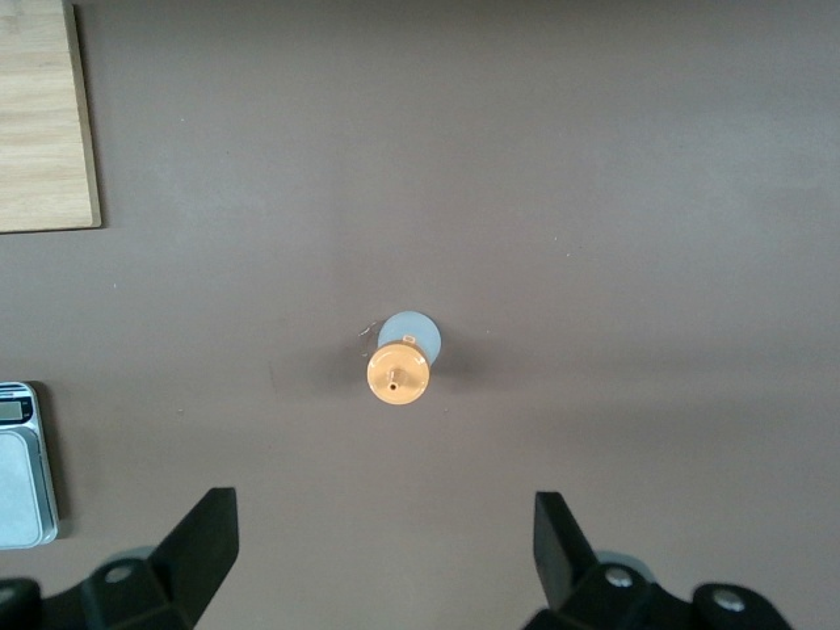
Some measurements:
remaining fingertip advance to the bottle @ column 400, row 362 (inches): 10.5
